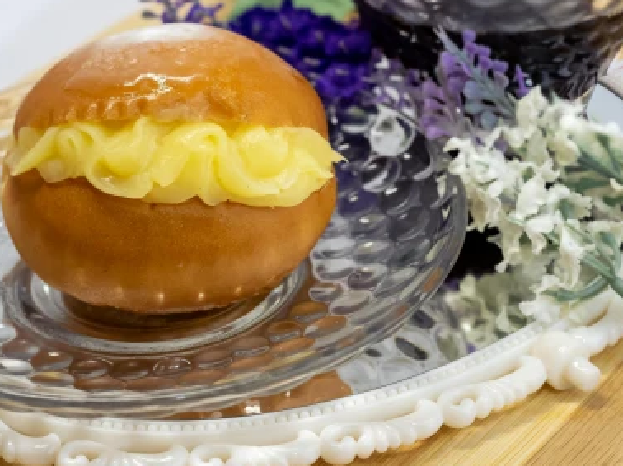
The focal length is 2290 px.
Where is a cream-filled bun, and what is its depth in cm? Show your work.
Location: (167, 170)
Opposite edges: (2, 196), (332, 150)
Apparent span = √((332 − 2)² + (196 − 150)²) = 333 px
True span ≈ 7.5 cm
Depth = focal length × true span ÷ apparent span = 2290 × 7.5 ÷ 333 = 51.6 cm
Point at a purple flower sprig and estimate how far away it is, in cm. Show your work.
Location: (454, 89)
Opposite edges: (374, 94), (529, 86)
Apparent span = √((529 − 374)² + (94 − 86)²) = 155 px
True span ≈ 3.6 cm
Depth = focal length × true span ÷ apparent span = 2290 × 3.6 ÷ 155 = 53.2 cm
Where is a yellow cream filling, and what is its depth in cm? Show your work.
Location: (182, 162)
Opposite edges: (10, 152), (333, 165)
Apparent span = √((333 − 10)² + (165 − 152)²) = 323 px
True span ≈ 7.2 cm
Depth = focal length × true span ÷ apparent span = 2290 × 7.2 ÷ 323 = 51.0 cm
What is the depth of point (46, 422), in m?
0.503
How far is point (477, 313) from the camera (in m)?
0.537
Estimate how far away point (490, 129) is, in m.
0.536
